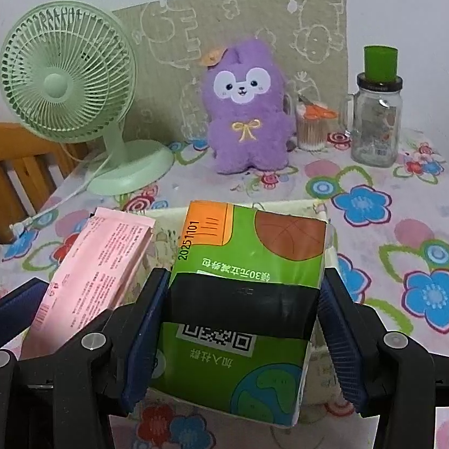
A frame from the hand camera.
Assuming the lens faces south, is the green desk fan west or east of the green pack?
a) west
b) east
b)
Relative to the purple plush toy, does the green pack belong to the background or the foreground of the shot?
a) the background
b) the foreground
b)
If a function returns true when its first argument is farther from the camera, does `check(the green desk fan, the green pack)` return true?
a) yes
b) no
a)
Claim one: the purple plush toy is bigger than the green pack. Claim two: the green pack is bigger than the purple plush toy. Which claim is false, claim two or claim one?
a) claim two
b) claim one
a)
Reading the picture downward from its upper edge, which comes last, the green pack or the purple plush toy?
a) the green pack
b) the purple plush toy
a)
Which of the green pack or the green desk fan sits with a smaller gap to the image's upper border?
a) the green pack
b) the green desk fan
b)
